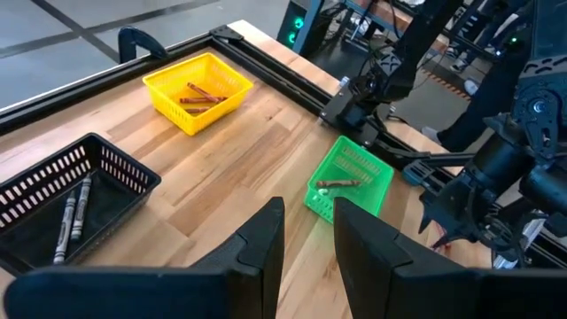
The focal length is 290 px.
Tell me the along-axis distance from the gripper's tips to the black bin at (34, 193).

0.190 meters ahead.

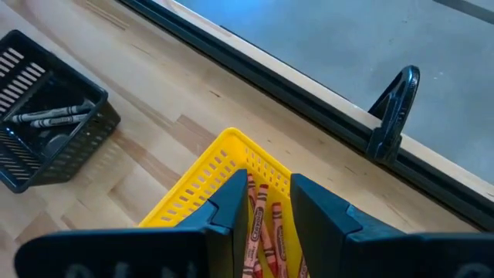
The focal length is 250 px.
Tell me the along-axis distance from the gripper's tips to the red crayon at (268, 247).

0.072 meters ahead.

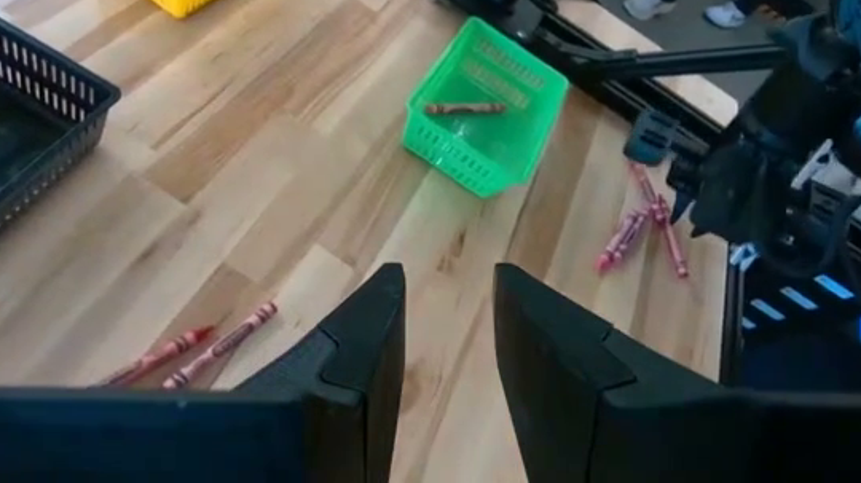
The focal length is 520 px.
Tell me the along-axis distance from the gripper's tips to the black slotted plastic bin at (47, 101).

0.253 meters ahead.

